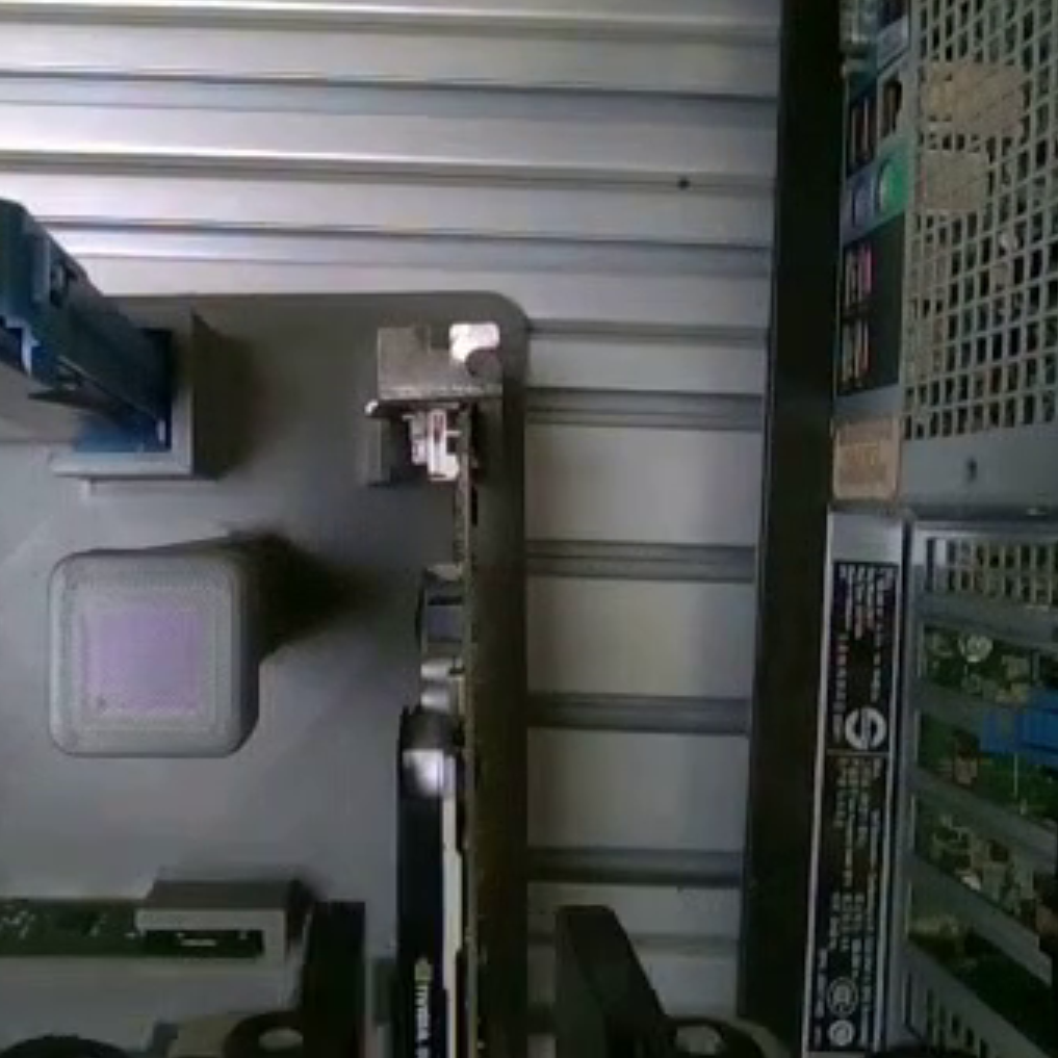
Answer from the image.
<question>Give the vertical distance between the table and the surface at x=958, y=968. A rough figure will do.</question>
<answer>5 cm</answer>
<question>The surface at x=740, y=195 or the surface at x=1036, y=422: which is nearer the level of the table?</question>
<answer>the surface at x=740, y=195</answer>
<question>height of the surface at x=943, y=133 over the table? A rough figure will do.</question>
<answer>7 cm</answer>
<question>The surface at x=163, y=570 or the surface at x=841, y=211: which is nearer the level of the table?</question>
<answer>the surface at x=841, y=211</answer>
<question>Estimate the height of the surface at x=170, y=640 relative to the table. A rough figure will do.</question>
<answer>14 cm</answer>
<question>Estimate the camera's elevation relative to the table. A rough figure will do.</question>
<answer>32 cm</answer>
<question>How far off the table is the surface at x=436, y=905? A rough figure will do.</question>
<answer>8 cm</answer>
